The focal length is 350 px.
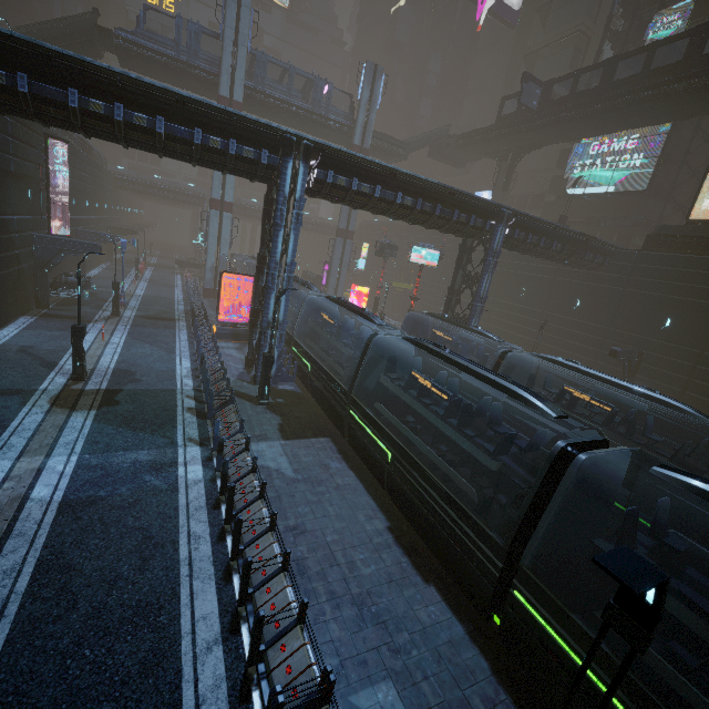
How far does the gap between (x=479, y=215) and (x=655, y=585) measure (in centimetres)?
2214

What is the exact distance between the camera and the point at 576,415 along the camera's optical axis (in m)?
13.3

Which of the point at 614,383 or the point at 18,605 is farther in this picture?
the point at 614,383

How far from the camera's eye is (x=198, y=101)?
13.7 meters

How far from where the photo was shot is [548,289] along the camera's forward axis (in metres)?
33.3

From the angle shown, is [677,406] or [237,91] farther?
[237,91]

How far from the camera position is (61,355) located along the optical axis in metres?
17.9

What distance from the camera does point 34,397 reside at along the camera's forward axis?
45.4 ft

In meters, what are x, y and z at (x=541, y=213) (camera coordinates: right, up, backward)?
(24.14, 18.27, -45.84)

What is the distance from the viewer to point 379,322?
15148 mm

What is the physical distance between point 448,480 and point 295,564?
188 inches

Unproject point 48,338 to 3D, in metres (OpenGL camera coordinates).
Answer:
(-16.94, 0.89, -19.61)

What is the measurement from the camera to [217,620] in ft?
23.9

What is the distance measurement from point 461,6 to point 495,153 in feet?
156

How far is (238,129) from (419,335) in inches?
566

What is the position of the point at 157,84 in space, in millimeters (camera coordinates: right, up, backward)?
(-7090, 9726, -12781)

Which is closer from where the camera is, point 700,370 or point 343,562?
point 343,562

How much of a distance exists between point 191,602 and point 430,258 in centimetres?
2825

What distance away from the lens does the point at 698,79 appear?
24766 mm

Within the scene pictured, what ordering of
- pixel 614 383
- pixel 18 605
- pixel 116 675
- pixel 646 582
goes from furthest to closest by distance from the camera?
pixel 614 383 → pixel 18 605 → pixel 116 675 → pixel 646 582

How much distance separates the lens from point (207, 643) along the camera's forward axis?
687cm

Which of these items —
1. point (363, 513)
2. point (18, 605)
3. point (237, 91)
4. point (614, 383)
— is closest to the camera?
point (18, 605)

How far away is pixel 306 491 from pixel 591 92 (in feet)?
133
